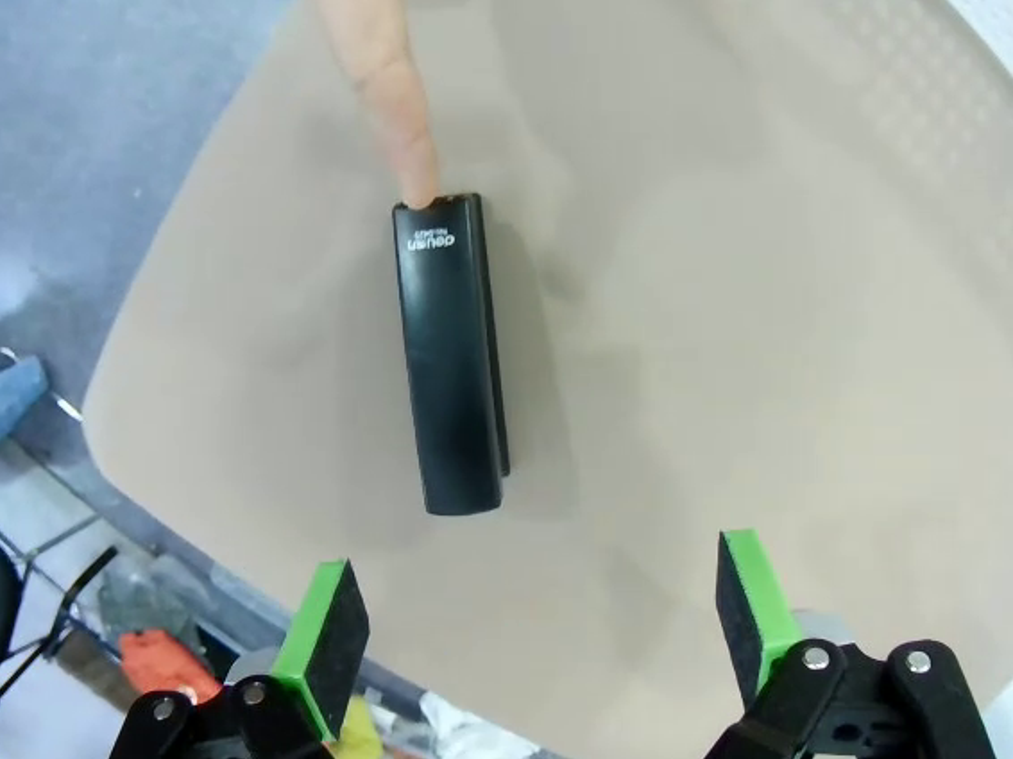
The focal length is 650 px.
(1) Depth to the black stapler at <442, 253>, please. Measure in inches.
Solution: It's about 8.6 inches away.
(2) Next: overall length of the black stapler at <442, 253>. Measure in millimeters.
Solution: Maybe 110 millimeters.
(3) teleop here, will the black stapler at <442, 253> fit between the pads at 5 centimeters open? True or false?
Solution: True.
